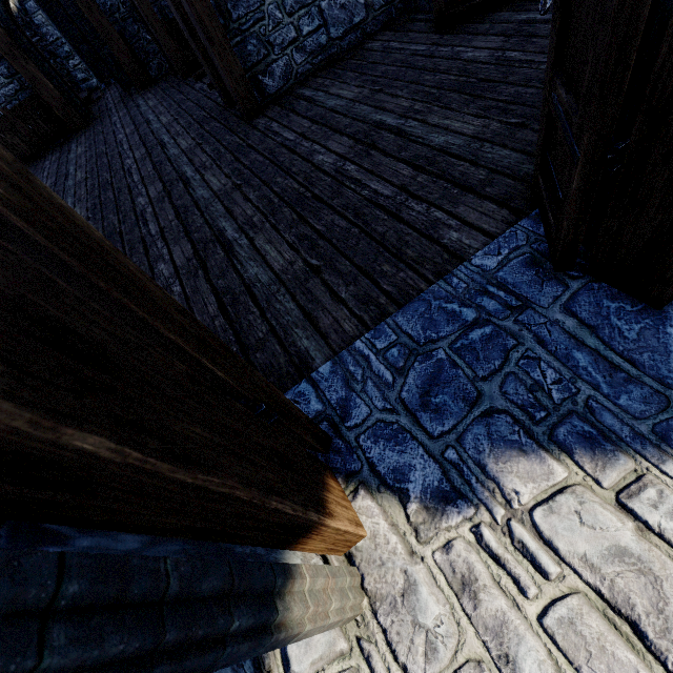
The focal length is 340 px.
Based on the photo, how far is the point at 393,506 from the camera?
1495 mm

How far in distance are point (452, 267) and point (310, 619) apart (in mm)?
1889

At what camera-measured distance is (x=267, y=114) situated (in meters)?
4.83

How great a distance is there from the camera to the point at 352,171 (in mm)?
3170

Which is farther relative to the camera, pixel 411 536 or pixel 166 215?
pixel 166 215

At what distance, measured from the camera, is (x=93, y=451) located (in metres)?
0.45

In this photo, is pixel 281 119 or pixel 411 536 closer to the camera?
pixel 411 536

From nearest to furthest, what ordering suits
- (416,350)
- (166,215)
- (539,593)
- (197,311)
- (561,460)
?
(539,593), (561,460), (416,350), (197,311), (166,215)

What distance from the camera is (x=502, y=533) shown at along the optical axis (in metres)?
1.31

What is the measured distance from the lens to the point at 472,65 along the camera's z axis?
11.5 ft

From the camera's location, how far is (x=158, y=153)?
18.4 feet

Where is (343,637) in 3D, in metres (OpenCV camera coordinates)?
(0.03, 1.17, 1.31)

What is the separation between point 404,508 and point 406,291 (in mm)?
1248

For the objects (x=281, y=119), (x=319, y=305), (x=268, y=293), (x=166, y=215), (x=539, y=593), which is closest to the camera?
(x=539, y=593)

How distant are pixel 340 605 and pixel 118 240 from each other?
462cm

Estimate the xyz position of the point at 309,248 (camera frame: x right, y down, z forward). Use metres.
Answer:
(-0.22, -0.72, 2.75)

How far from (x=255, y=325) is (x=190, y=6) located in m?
4.20

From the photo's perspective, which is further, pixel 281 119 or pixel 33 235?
pixel 281 119

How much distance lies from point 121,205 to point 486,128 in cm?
480

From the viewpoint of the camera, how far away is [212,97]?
20.9 ft

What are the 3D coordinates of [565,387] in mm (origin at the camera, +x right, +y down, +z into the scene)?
(1032, 230, 1519)

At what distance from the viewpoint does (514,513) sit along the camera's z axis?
4.37ft

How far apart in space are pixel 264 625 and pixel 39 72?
41.1 feet
